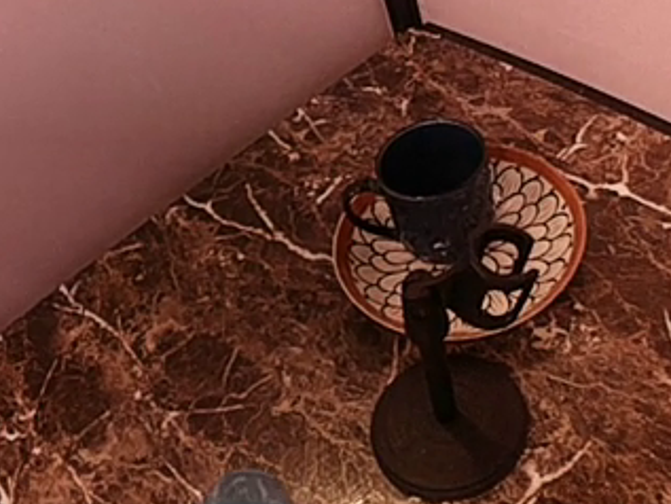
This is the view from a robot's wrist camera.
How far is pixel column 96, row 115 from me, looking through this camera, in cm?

70.4 cm

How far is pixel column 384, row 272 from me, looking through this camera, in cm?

60.0 cm

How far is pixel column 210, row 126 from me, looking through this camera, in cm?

80.1 cm

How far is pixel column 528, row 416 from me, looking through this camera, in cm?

48.9 cm

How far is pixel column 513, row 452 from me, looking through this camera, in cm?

46.7 cm

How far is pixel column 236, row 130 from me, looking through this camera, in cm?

83.0 cm

